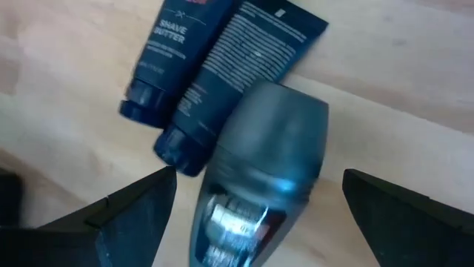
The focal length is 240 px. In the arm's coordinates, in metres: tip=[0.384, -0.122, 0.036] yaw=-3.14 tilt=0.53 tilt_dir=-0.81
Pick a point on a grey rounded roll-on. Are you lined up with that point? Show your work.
Grey rounded roll-on: at (270, 141)
Where the gripper would land: (261, 177)
Gap right in the picture: about 0.008 m
Gap up in the picture: about 0.016 m
Picture right, in the arm's axes = (cos(yaw), sin(yaw)) = (cos(-3.14), sin(-3.14)) = (-1.000, -0.002)
Picture up, in the arm's axes = (-sin(yaw), cos(yaw)) = (0.002, -1.000)
Move = gap right * picture right + gap up * picture up = 0.008 * (-1.000, -0.002) + 0.016 * (0.002, -1.000) = (-0.008, -0.016) m
Target = tip + move = (0.384, -0.122) + (-0.008, -0.016) = (0.376, -0.138) m
Length of the move = sqrt((-0.008)^2 + (-0.016)^2) = 0.018 m
Lined up (within 0.02 m)? 0.018 < 0.02, so yes
